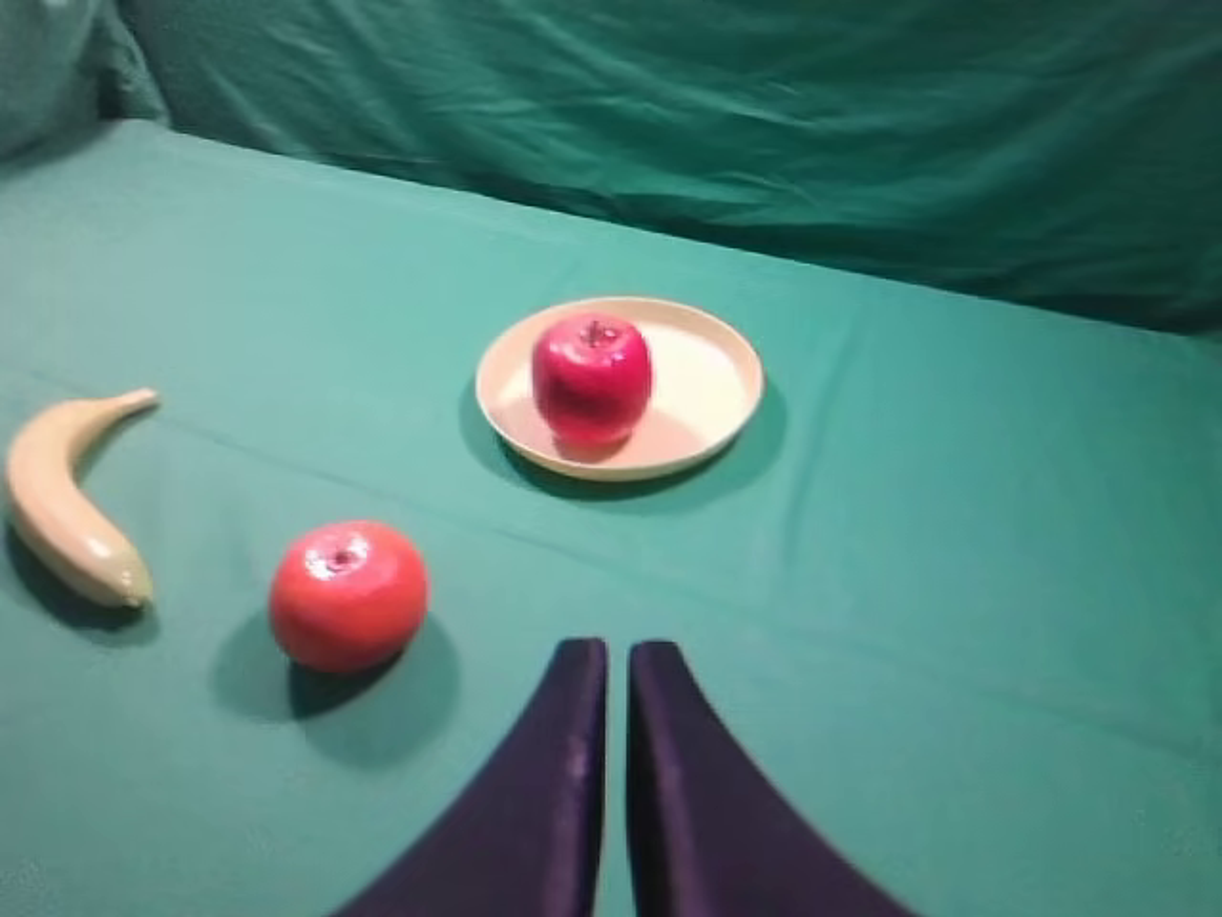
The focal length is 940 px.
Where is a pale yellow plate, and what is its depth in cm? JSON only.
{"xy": [707, 367], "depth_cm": 64.7}
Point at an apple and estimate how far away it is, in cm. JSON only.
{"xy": [350, 587], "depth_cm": 43.8}
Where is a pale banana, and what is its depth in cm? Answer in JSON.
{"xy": [73, 539], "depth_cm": 49.7}
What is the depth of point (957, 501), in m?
0.551
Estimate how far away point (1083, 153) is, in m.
0.665
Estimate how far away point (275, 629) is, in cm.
44.6
